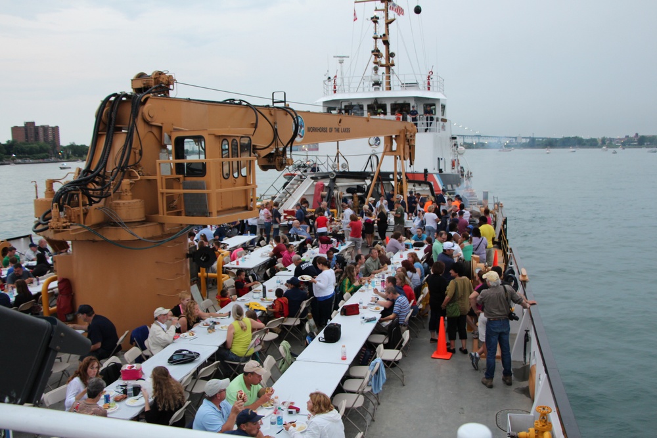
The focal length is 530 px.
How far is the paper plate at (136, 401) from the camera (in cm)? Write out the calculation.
Edges: (125, 403), (144, 399)
True size ≈ 21.7 cm
Size in the image = √((144 - 125)² + (403 - 399)²) = 19 px
Depth = focal length · true size / size in the image = 530 · 21.7 / 19 = 605.3 cm
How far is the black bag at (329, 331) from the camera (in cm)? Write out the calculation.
Edges: (318, 337), (340, 337)
True size ≈ 31.2 cm
Size in the image = 340 - 318 = 22 px
Depth = focal length · true size / size in the image = 530 · 31.2 / 22 = 751.6 cm
